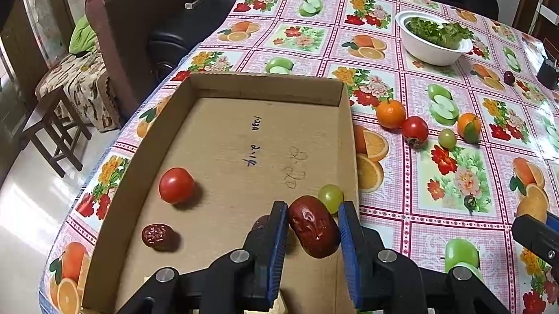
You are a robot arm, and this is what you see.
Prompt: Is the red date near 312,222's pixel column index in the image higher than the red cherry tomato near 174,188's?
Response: yes

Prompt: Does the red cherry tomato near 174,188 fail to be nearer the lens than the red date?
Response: yes

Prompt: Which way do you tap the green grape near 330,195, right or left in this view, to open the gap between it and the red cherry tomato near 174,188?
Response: right

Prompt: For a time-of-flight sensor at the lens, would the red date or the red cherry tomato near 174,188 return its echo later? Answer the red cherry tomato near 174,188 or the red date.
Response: the red cherry tomato

